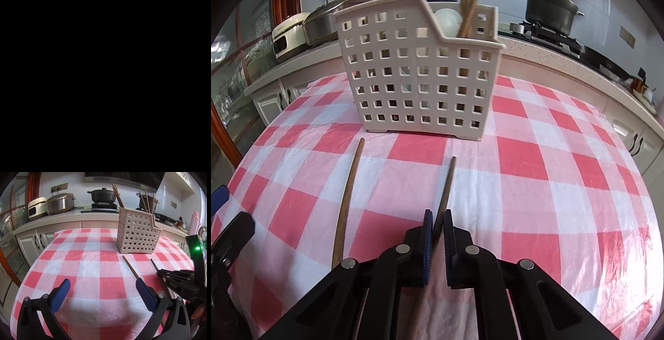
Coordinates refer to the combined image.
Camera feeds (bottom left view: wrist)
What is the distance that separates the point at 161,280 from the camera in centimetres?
17.5

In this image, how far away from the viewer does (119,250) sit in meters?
0.272

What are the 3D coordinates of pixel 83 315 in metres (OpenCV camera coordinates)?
(-0.036, 0.106, 0.113)

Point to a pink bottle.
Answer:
[194, 222]

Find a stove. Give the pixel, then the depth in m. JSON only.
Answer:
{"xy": [103, 207], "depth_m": 0.569}

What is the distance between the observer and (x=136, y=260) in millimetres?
241

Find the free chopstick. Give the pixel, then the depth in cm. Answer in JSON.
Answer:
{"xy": [130, 267], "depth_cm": 21.2}

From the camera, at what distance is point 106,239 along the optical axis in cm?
35.5

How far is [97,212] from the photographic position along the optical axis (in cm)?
44.7

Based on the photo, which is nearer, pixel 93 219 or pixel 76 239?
pixel 76 239

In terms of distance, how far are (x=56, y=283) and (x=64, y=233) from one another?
34.2 centimetres

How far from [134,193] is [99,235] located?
91.2cm

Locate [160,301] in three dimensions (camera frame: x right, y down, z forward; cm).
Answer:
(5.9, 4.6, 5.6)

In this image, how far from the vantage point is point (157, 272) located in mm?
190

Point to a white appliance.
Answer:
(36, 206)

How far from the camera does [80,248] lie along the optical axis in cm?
28.7

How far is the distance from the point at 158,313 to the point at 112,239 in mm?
338

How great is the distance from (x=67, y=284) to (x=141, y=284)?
0.350 feet

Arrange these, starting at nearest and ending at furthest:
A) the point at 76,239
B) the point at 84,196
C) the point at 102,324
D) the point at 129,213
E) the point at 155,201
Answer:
the point at 102,324, the point at 129,213, the point at 76,239, the point at 155,201, the point at 84,196

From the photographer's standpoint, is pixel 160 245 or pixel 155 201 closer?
pixel 160 245

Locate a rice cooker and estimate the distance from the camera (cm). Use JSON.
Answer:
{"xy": [59, 203], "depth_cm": 49.4}

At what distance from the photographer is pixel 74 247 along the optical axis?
29.2 centimetres
